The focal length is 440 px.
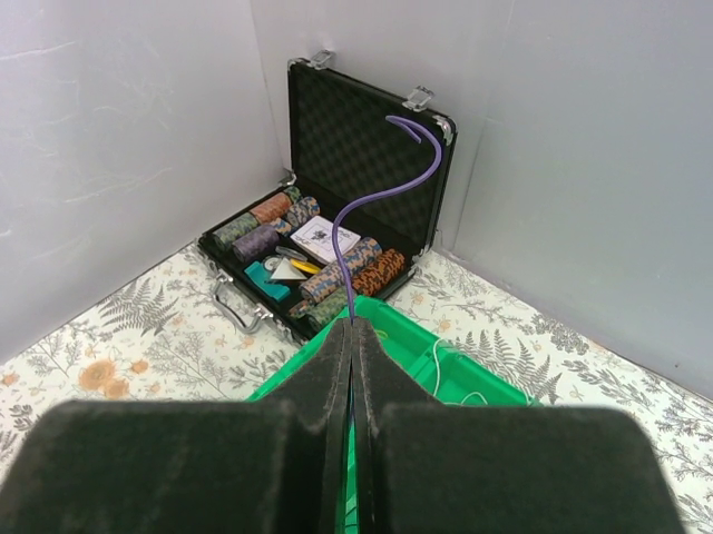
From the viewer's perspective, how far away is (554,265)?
580 mm

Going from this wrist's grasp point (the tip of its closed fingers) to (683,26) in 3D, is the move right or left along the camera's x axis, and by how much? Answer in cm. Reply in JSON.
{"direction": "right", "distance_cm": 27.1}

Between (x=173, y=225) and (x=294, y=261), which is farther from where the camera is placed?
(x=173, y=225)

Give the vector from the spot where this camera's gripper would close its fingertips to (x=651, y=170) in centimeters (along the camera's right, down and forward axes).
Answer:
(29.7, -12.1, 28.6)

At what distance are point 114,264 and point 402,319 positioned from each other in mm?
485

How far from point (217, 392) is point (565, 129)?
0.514 meters

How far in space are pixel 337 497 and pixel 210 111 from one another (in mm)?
750

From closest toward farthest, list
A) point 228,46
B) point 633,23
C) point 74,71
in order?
point 633,23 < point 74,71 < point 228,46

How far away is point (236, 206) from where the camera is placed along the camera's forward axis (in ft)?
2.807

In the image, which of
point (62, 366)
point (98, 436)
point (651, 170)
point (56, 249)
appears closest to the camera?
point (98, 436)

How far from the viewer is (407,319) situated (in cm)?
56.5

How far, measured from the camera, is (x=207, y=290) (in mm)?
671

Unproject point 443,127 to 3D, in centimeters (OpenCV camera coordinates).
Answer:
(10.3, -17.1, 51.7)

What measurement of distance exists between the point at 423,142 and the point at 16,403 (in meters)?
0.619

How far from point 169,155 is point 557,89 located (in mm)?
560

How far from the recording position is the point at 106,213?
65.8cm

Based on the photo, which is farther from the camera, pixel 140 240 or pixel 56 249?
pixel 140 240

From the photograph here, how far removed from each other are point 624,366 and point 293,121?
60.0cm

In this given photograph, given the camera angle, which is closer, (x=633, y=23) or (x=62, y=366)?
(x=633, y=23)

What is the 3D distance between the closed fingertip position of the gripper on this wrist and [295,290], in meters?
0.491

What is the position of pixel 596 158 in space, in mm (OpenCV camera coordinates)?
(257, -122, 466)

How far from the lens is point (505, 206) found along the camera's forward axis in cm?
58.1

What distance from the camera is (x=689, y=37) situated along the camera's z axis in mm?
359

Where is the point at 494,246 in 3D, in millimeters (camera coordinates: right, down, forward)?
(199, -37, 634)

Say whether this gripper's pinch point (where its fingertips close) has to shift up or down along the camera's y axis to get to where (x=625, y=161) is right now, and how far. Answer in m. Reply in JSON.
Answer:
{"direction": "up", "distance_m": 0.133}

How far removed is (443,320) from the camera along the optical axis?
615 mm

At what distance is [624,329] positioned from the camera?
56.3cm
